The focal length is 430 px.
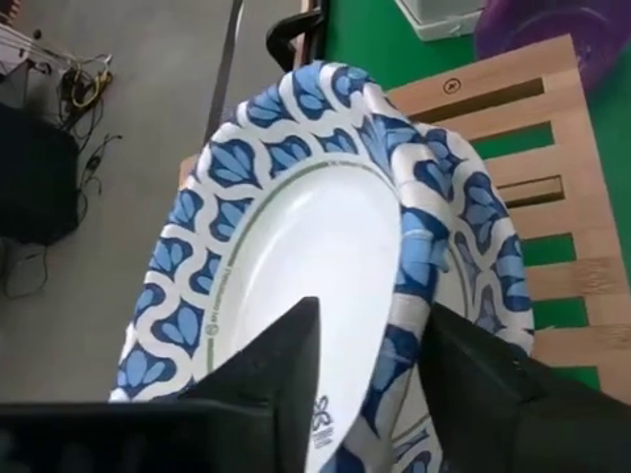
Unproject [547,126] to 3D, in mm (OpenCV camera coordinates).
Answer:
(117, -55, 211)

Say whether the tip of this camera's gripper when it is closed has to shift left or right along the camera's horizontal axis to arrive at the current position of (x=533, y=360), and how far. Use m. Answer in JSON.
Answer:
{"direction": "right", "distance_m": 0.023}

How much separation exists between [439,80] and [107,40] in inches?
117.56

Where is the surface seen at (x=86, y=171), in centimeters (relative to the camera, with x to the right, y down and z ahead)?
(-123.8, -35.1, 232.8)

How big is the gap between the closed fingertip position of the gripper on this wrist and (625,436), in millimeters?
72

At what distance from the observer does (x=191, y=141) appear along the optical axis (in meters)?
1.944

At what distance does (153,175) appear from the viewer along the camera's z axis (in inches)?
79.35

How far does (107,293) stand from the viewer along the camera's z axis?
1.947 meters

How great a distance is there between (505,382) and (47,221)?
2.539 meters

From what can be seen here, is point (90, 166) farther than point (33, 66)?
No

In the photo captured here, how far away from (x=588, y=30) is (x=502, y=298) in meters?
0.335

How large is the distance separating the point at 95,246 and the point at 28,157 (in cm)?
64.8

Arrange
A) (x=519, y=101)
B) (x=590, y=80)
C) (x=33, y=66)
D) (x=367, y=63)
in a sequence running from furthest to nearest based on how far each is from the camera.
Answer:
(x=33, y=66)
(x=367, y=63)
(x=590, y=80)
(x=519, y=101)

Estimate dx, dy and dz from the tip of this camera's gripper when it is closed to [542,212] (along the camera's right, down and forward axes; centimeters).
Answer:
(8.5, -3.1, 7.1)

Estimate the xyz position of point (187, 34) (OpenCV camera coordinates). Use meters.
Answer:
(-0.659, -1.039, 2.213)

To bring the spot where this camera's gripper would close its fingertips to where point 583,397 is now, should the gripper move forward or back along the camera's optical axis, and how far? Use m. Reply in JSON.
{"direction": "back", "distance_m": 0.052}

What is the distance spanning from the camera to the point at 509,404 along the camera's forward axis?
0.059 m

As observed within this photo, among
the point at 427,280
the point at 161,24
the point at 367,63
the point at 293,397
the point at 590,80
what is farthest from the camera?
the point at 161,24

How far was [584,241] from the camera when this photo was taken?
0.169 metres

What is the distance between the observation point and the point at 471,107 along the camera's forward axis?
8.41 inches

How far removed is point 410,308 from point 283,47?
1.599 feet

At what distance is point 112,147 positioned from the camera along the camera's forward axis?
7.438ft

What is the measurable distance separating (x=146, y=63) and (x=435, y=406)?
262.5 centimetres

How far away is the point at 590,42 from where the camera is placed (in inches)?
13.53

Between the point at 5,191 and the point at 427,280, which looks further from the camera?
the point at 5,191

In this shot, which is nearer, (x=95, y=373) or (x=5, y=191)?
(x=95, y=373)

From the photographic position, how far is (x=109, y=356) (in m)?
1.822
